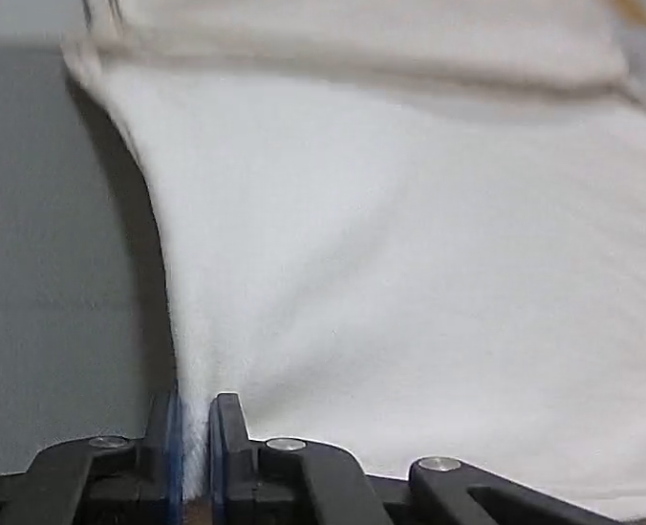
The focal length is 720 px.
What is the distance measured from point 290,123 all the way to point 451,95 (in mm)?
138

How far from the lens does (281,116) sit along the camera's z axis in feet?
1.301

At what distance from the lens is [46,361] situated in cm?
29.5

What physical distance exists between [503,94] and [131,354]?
0.325 metres

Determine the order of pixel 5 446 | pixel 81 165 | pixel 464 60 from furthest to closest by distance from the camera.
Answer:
pixel 464 60, pixel 81 165, pixel 5 446

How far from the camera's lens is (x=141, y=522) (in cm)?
9.7

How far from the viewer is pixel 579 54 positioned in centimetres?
55.5

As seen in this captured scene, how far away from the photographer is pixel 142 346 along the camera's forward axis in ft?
1.038

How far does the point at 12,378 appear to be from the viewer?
0.285 m

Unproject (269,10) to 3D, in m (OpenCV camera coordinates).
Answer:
(-0.033, -0.172, 0.467)

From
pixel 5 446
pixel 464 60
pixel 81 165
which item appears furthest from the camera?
pixel 464 60

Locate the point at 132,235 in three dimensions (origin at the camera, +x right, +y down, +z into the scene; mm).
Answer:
(-96, -13, 351)

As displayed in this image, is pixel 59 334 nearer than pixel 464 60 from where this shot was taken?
Yes

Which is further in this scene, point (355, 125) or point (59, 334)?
point (355, 125)

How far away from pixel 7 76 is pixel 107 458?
35.8 cm

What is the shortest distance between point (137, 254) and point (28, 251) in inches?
2.14

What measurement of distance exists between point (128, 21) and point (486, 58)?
0.259 m

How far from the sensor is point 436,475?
9.8 centimetres

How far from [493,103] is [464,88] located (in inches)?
0.91

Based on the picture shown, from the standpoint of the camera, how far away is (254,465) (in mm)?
112

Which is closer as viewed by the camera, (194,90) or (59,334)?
(59,334)

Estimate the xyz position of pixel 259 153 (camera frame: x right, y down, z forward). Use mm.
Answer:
(-32, -56, 364)

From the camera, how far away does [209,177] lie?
34.0cm
